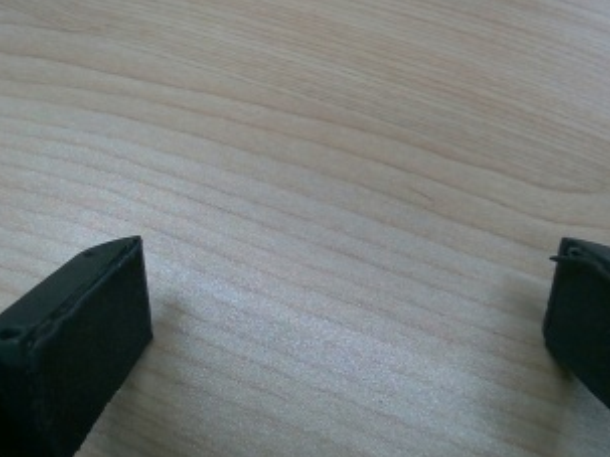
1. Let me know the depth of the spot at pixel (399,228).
The spot at pixel (399,228) lies at roughly 10.9 cm from the camera.
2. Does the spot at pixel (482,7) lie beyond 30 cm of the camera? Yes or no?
No.
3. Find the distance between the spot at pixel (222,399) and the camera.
Along the camera's viewing axis, the spot at pixel (222,399) is 9.1 cm out.
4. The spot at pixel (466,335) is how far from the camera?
From the viewpoint of this photo, the spot at pixel (466,335) is 9.7 cm away.
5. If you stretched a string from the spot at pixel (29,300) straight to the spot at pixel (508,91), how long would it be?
The distance of the spot at pixel (29,300) from the spot at pixel (508,91) is about 13.1 cm.
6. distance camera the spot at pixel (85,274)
Relative to the camera, the spot at pixel (85,274) sits at a depth of 6.9 cm.
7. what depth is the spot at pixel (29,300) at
The camera is separated from the spot at pixel (29,300) by 6.2 cm.
